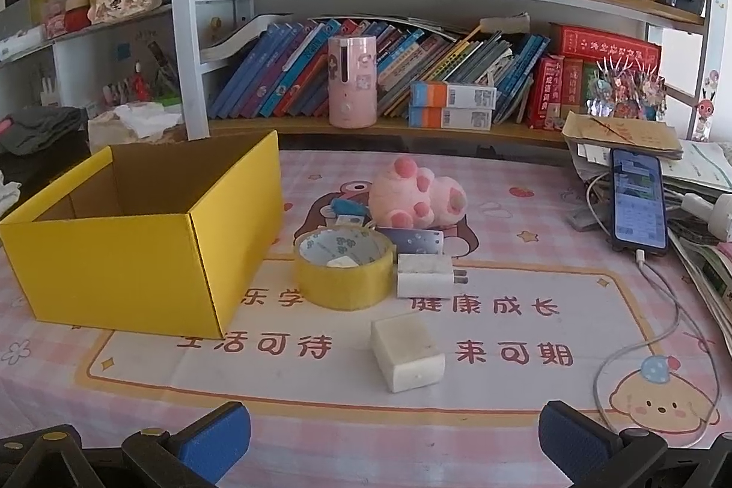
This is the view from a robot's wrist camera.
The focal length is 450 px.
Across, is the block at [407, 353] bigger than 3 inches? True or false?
False
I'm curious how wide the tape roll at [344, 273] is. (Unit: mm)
89 millimetres
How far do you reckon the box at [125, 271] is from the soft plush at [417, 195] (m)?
0.297 metres
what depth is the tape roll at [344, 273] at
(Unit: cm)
37.7 centimetres
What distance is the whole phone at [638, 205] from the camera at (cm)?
49.3 centimetres
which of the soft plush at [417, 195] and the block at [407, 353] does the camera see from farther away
The soft plush
